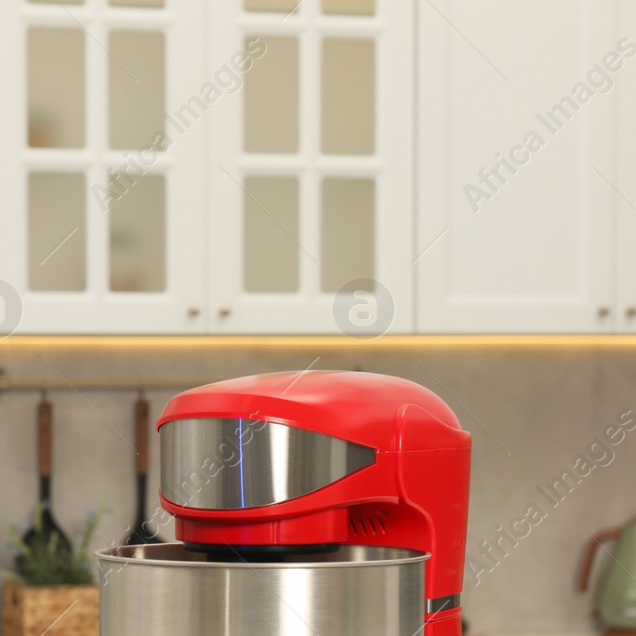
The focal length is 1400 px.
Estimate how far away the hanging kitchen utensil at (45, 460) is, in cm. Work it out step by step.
Edge pixels: (44, 394), (30, 542)
True size ≈ 30.8 cm
Apparent size = √((44 - 30)² + (542 - 394)²) = 149 px
Depth = focal length · true size / apparent size = 1400 · 30.8 / 149 = 289.4 cm
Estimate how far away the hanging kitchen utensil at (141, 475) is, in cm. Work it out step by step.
Edge pixels: (140, 394), (153, 542)
True size ≈ 31.2 cm
Apparent size = √((153 - 140)² + (542 - 394)²) = 149 px
Depth = focal length · true size / apparent size = 1400 · 31.2 / 149 = 293.2 cm
